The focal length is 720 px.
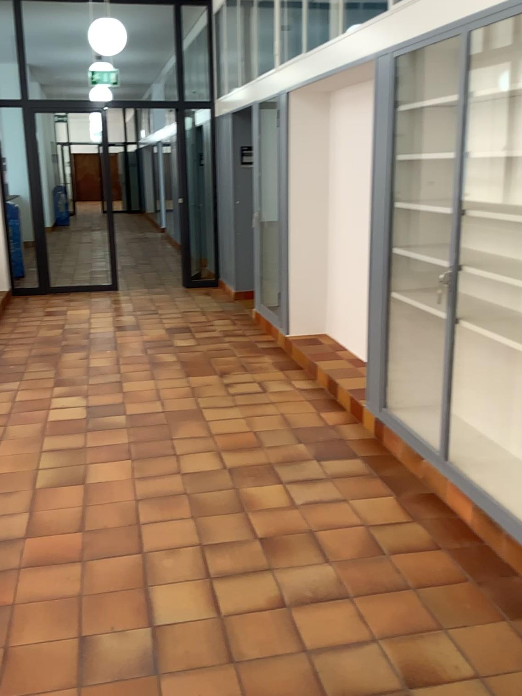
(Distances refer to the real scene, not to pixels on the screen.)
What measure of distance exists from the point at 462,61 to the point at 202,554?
2482 millimetres

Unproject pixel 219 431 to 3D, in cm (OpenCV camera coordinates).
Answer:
(-25, 51, 443)

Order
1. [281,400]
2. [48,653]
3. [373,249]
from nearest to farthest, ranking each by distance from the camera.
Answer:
[48,653] < [373,249] < [281,400]

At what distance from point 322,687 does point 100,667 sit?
721mm

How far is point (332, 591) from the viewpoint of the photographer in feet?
9.14

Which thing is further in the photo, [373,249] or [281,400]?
[281,400]

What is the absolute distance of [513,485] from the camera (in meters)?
3.25

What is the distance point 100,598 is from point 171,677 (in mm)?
535

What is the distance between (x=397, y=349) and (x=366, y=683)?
2.37 meters

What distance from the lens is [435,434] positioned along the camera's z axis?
4.11 meters

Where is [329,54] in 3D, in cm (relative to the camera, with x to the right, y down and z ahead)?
(43, -184, 453)

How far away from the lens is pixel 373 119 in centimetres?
396

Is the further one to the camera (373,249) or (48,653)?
(373,249)

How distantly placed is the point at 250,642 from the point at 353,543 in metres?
0.79

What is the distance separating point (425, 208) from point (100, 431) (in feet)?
7.62

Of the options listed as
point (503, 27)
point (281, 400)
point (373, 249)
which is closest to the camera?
point (503, 27)

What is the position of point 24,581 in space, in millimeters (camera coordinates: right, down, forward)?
(-929, 918, 2857)

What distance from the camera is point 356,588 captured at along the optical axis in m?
2.81

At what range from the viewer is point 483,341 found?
368cm

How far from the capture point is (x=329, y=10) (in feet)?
15.3

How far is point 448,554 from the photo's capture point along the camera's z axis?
3045 millimetres

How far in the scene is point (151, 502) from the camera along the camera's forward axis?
3503 mm
